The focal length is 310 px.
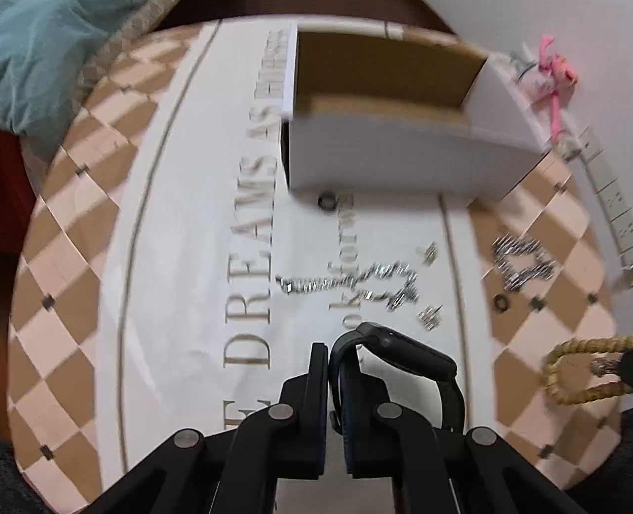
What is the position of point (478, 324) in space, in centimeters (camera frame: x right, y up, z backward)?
(10.9, -4.5, -18.2)

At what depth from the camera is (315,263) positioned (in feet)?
0.629

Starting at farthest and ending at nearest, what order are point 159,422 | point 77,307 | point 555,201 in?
point 555,201 → point 77,307 → point 159,422

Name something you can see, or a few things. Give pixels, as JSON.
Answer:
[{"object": "dark ring", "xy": [326, 202]}, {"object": "thin silver chain", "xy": [353, 281]}]

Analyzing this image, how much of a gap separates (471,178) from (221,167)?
18.5 cm

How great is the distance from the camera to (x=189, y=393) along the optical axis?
0.156 m

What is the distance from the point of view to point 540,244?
210mm

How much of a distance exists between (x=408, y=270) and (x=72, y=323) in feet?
0.791

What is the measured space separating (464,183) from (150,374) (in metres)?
0.251

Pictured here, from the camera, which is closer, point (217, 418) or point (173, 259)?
point (217, 418)

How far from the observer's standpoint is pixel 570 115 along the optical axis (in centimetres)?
57.9

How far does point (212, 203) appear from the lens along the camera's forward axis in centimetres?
20.4

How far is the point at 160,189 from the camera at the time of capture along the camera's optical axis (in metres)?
0.206

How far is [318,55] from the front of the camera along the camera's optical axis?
21.9 cm

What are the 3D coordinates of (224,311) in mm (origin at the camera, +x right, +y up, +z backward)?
(-56, -33, -176)

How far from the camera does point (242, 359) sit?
0.547 feet

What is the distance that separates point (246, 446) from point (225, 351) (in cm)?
11.2

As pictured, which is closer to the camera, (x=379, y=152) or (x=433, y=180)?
(x=379, y=152)
